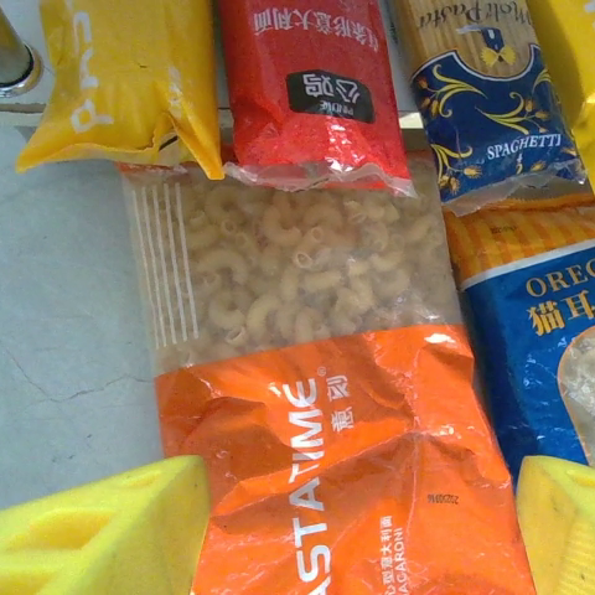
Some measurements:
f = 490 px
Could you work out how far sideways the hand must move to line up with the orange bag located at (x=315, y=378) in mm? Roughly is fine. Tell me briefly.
Probably 21 mm left.
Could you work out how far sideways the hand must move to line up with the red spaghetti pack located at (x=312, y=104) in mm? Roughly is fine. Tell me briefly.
Probably 20 mm left.
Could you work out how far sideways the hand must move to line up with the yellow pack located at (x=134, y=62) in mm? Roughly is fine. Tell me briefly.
Probably 84 mm left.
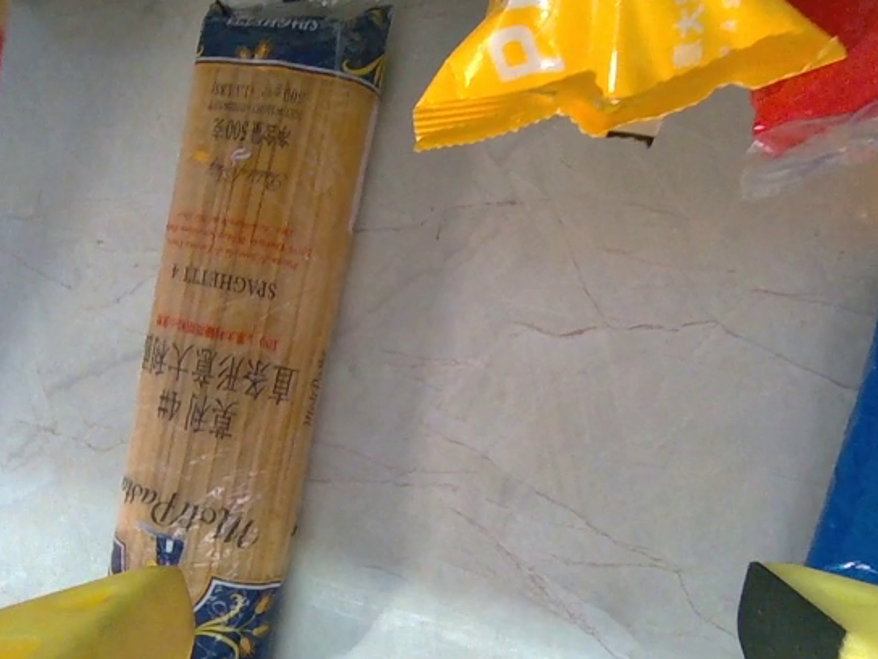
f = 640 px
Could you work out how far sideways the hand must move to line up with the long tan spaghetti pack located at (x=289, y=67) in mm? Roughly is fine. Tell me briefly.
Probably 63 mm left.
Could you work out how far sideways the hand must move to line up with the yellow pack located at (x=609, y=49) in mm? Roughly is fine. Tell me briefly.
Probably 30 mm right.
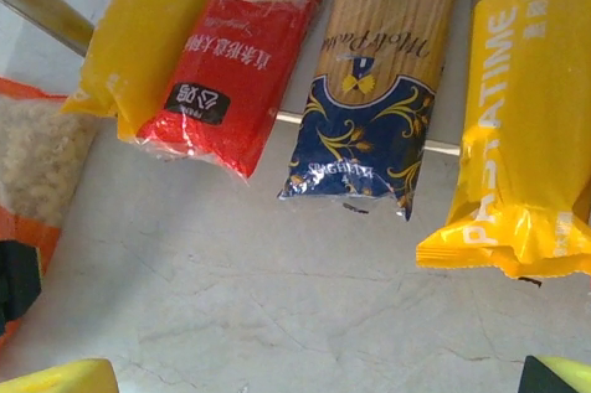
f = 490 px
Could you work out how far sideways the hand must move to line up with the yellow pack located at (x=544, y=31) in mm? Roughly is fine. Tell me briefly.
Probably 106 mm right.
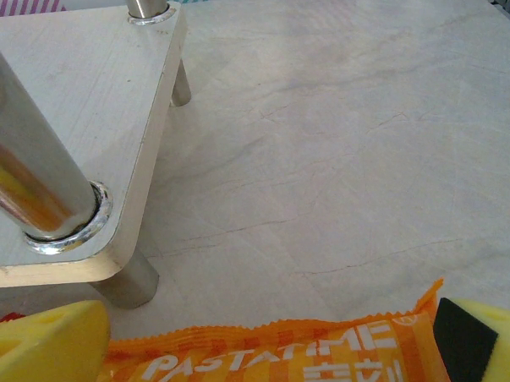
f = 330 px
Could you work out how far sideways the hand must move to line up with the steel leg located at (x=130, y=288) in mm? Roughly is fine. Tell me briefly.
Probably 63 mm left.
